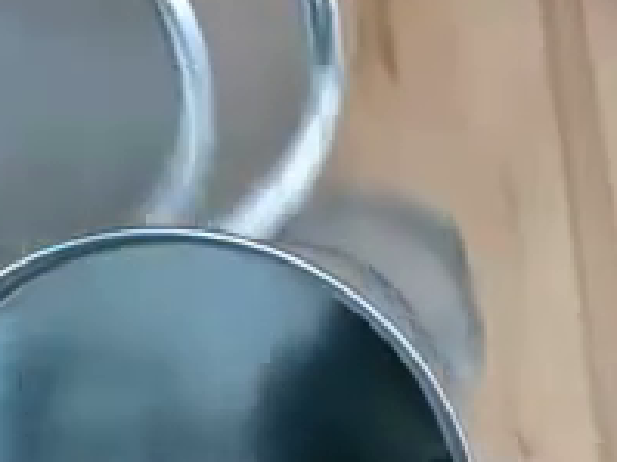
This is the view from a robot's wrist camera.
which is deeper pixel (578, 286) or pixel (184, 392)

Pixel (578, 286) is more distant.

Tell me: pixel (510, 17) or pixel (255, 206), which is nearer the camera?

Pixel (255, 206), it seems.

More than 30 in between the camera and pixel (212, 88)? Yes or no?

No.

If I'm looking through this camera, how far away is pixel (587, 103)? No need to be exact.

Its depth is about 18 in.

